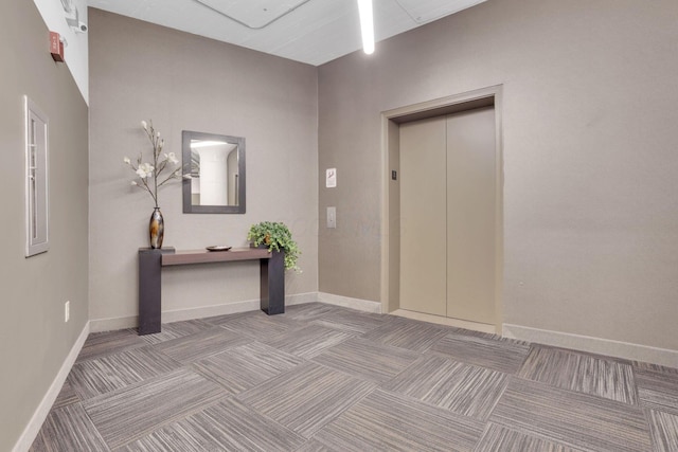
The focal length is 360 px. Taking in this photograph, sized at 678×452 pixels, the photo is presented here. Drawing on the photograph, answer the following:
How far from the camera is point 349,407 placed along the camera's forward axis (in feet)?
6.57

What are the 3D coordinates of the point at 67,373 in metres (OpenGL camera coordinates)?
(-1.81, -0.98, -2.38)

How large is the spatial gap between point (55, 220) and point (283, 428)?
5.97 feet

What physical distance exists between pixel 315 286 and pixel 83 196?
2.66 m

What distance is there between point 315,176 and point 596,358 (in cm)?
340

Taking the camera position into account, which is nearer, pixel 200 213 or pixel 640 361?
pixel 640 361

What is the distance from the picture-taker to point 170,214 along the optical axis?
366cm

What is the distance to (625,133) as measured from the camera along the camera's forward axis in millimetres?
2609

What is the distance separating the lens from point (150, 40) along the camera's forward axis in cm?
355

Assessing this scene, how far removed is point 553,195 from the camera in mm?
2904

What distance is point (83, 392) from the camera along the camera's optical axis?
216 cm

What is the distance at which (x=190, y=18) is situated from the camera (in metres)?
3.47

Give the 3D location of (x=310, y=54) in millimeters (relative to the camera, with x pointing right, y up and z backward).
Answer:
(-336, 2052, -4273)

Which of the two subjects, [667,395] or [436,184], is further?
[436,184]

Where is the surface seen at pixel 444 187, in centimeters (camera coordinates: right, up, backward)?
(111, 40, -377)

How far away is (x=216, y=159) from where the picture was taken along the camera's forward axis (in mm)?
3916

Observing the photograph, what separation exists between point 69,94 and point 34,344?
171cm

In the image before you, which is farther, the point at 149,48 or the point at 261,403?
the point at 149,48

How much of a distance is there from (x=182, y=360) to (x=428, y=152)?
10.1ft

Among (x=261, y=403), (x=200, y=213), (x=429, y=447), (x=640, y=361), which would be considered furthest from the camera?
(x=200, y=213)

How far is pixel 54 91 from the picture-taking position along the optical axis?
2.11 meters

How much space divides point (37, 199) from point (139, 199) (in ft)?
5.80

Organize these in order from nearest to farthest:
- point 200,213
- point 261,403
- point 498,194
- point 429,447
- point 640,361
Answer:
point 429,447, point 261,403, point 640,361, point 498,194, point 200,213
